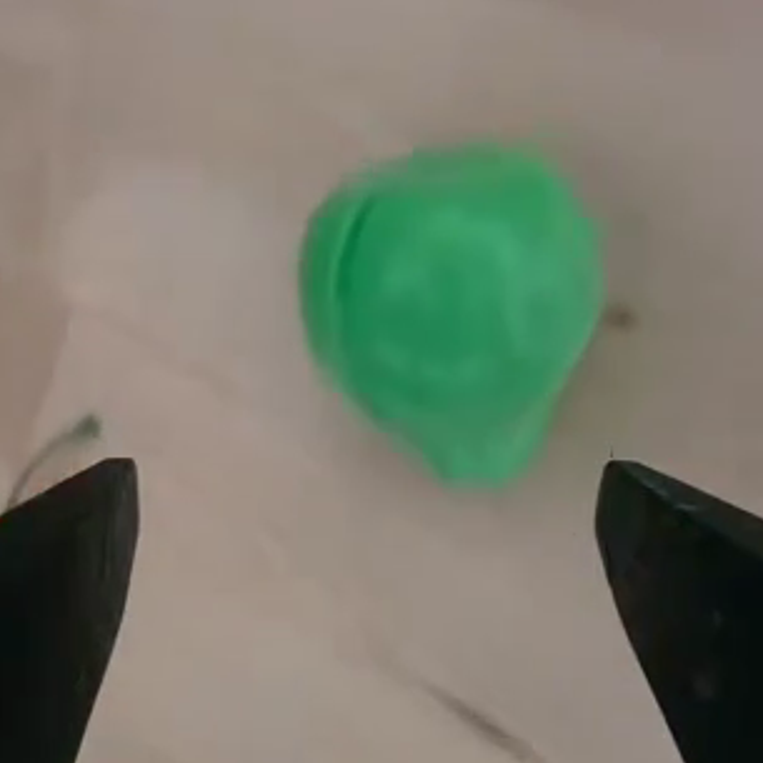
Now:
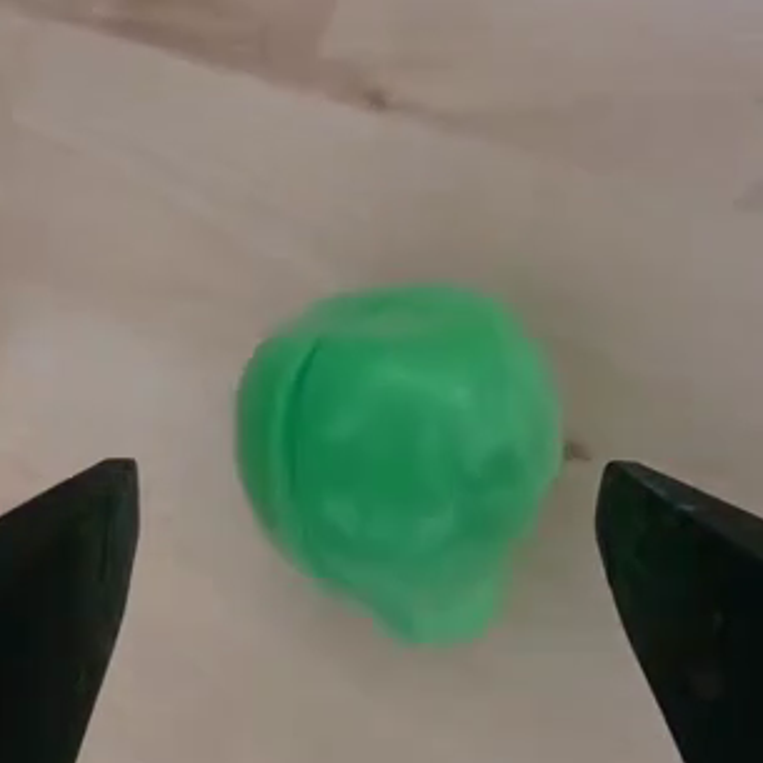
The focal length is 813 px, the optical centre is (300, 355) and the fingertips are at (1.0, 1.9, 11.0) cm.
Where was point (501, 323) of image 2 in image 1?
[551, 187]
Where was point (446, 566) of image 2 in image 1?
[483, 411]
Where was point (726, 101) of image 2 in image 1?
out of view
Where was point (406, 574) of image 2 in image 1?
[446, 416]
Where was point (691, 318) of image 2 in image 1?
[744, 192]
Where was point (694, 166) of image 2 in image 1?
out of view
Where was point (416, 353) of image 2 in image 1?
[466, 215]
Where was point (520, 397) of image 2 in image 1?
[564, 259]
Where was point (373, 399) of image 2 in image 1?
[425, 255]
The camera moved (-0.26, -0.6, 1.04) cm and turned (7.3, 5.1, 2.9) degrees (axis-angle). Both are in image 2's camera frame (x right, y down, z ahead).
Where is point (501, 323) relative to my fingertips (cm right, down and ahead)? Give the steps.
In image 1: (551, 187)
Lens distortion: small
With the camera's turn undone = (551, 187) rotated by (-7.3, -5.1, -2.9) degrees = (464, 285)
Shift in y = 285 - 323 = -38 px
Pixels from centre = 285 - 355 = -70 px
Depth = (focal length × move down - pixels from centre × move ahead) / shift = (813 × (-0.6) - (-70) × 1.04) / (-38) = (-487.8 - (-72.8)) / (-38) = -415 / (-38) = 10.9 cm
Right of the camera = (x - centre x) × depth / focal length = (501 - 300) × 10.9 / 813 = 2.7 cm
Down from the camera = (y - centre y) × depth / focal length = (323 - 355) × 10.9 / 813 = -0.4 cm
From the fingertips = (right, down, depth) - fingertips = (2.7, -0.4, 10.9) - (1.0, 1.9, 11.0) = (1.7, -2.3, -0.1) cm
Between the fingers? no
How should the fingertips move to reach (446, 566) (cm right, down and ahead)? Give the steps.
In image 1: (483, 411)
Lens distortion: small
With the camera's turn undone = (483, 411) rotated by (-7.3, -5.1, -2.9) degrees = (416, 507)
Shift in y = 507 - 566 = -59 px
Pixels from centre = 507 - 355 = 152 px
Depth = (focal length × move down - pixels from centre × move ahead) / shift = (813 × (-0.6) - 152 × 1.04) / (-59) = (-487.8 - 158.08) / (-59) = -645.88 / (-59) = 10.9 cm
Right of the camera = (x - centre x) × depth / focal length = (446 - 300) × 10.9 / 813 = 2.0 cm
Down from the camera = (y - centre y) × depth / focal length = (566 - 355) × 10.9 / 813 = 2.8 cm
From the fingertips = (right, down, depth) - fingertips = (2.0, 2.8, 10.9) - (1.0, 1.9, 11.0) = (1.0, 0.9, -0.1) cm
Between the fingers? yes
